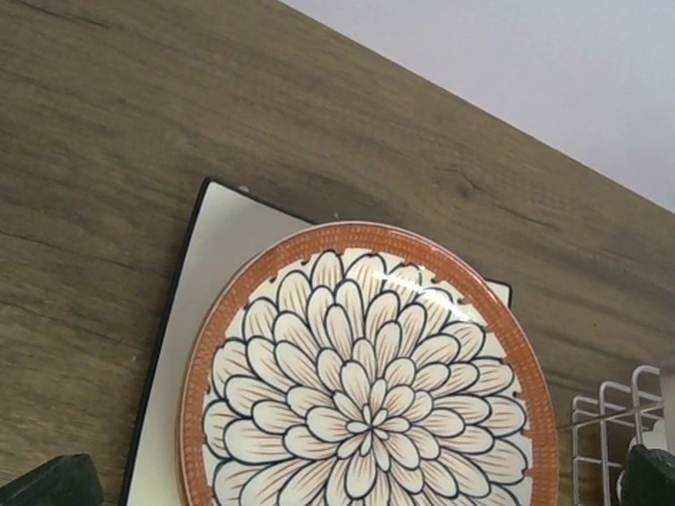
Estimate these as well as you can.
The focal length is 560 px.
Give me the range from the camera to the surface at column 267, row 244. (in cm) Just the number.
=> 31.1
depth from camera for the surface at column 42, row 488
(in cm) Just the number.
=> 7.9
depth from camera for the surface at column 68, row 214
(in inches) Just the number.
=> 11.3
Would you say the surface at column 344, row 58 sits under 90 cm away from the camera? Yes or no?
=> Yes
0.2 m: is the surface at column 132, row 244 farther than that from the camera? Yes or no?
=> Yes
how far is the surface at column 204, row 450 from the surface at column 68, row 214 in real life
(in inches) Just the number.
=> 5.6
